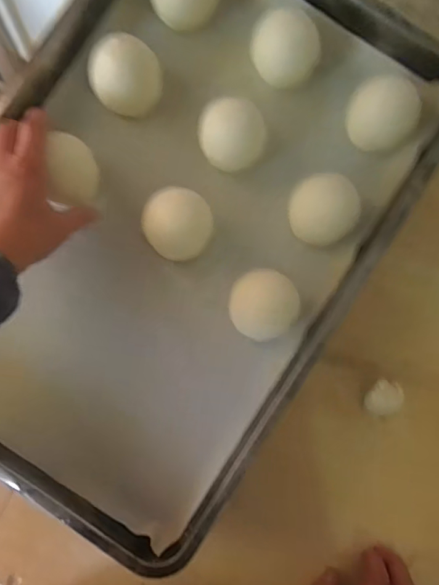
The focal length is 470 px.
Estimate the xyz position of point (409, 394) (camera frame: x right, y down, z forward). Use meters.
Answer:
(0.222, 0.125, 0.553)

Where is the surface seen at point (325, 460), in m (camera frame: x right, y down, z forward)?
(0.118, 0.191, 0.512)

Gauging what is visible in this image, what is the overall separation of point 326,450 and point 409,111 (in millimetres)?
362

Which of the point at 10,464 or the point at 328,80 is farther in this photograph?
the point at 328,80

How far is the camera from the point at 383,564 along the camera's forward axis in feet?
1.53

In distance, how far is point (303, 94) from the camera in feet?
1.88

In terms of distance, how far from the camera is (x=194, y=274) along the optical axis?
20.11 inches

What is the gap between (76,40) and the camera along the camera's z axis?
53.0cm

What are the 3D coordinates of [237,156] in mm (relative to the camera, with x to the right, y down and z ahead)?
(16, -133, 517)

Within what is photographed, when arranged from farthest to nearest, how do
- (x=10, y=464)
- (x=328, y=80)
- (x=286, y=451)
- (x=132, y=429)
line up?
1. (x=328, y=80)
2. (x=286, y=451)
3. (x=132, y=429)
4. (x=10, y=464)

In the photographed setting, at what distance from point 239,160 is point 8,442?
0.37 meters

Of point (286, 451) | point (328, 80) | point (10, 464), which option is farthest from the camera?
point (328, 80)

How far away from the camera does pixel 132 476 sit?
0.45m

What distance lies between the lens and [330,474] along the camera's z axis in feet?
1.67

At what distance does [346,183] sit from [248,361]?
19.8 centimetres

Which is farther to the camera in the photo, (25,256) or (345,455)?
(345,455)

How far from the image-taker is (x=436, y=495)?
53.0 cm

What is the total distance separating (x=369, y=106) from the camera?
52.4 centimetres

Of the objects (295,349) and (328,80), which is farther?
(328,80)

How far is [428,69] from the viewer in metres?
0.54

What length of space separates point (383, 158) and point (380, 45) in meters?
0.12

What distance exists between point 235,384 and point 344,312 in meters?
0.13

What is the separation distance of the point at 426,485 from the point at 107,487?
0.36m
